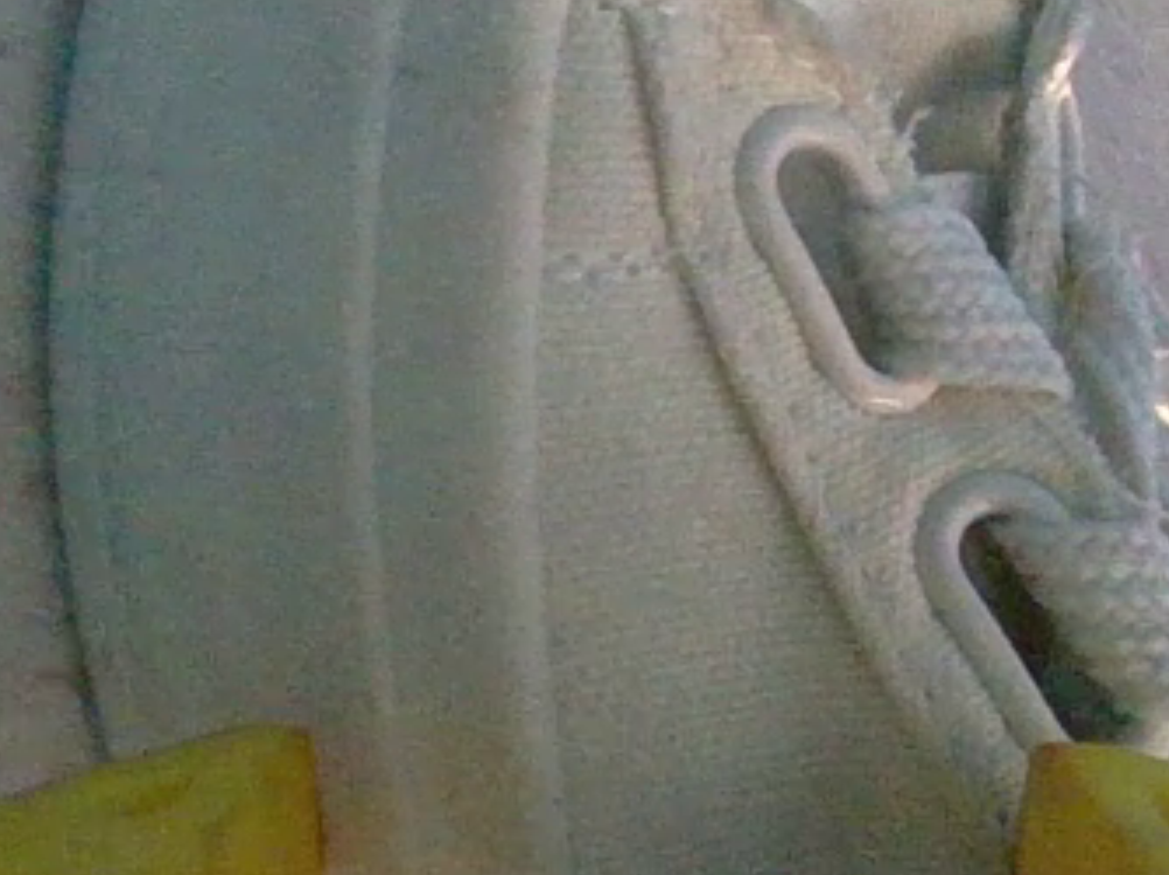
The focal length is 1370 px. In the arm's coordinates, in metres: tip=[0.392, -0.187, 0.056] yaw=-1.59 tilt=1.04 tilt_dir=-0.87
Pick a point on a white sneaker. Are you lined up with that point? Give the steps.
White sneaker: at (446, 355)
Where the gripper would land if it went straight down: (653, 810)
Gap right in the image ~ -0.014 m
Gap up in the image ~ 0.031 m
Image right, in the arm's axes = (cos(yaw), sin(yaw)) = (cos(-1.59), sin(-1.59)) = (-0.019, -1.000)
Image up, in the arm's axes = (-sin(yaw), cos(yaw)) = (1.000, -0.019)
Move = gap right * image right + gap up * image up = -0.014 * (-0.019, -1.000) + 0.031 * (1.000, -0.019) = (0.031, 0.013) m
New position = tip + move = (0.392, -0.187) + (0.031, 0.013) = (0.423, -0.174) m
Distance to move = sqrt(0.031**2 + 0.013**2) = 0.034 m
Lined up (within 0.02 m)? 0.034 >= 0.02, so no
